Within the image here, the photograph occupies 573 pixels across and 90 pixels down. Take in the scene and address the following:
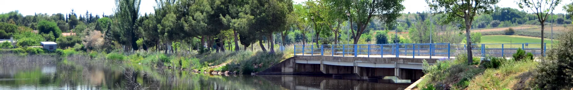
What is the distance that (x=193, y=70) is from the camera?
4272 cm

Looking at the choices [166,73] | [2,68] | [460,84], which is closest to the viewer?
[460,84]

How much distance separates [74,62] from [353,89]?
1629 inches

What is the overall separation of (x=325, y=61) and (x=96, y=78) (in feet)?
48.5

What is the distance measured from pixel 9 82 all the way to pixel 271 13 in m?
18.3

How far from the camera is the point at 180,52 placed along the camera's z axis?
58688 mm

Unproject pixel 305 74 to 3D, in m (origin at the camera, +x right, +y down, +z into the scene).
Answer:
(1.28, 2.01, 36.16)

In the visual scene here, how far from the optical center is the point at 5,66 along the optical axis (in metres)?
49.5

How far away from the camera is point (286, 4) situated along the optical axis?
41.6m

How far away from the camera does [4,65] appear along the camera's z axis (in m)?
51.1

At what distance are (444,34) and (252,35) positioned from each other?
1219 inches

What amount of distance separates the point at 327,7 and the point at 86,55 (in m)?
40.4

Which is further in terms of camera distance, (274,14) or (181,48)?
(181,48)

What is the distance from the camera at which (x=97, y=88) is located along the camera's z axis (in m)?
27.2

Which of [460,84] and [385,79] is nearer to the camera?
[460,84]

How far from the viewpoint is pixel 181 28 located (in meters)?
57.1

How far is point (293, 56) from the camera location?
36.5m

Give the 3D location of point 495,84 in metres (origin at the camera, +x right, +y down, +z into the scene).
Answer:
(6.50, 1.21, 16.41)

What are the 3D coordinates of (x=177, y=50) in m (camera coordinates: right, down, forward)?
(-13.34, 0.64, 64.81)

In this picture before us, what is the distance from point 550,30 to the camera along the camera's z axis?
6975cm

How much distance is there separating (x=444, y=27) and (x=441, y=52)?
40.5 meters

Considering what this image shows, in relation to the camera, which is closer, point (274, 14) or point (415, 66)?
point (415, 66)

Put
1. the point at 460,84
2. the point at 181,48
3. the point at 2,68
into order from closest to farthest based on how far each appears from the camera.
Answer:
1. the point at 460,84
2. the point at 2,68
3. the point at 181,48
